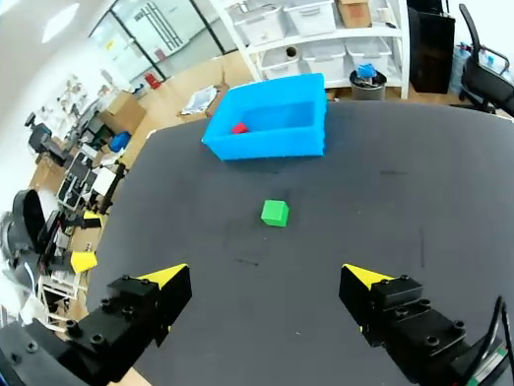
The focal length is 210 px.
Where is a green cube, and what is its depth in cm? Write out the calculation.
Location: (276, 211)
Endpoints: (261, 211), (288, 215)
Size in the image = √((288 − 261)² + (215 − 211)²) = 27 px
Real size ≈ 3.8 cm
Depth = focal length × real size / size in the image = 210 × 3.8 / 27 = 29.6 cm
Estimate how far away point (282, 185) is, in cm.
34.9
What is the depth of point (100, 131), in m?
2.54
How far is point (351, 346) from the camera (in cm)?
19.8
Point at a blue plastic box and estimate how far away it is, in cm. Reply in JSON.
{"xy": [282, 110], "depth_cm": 43.8}
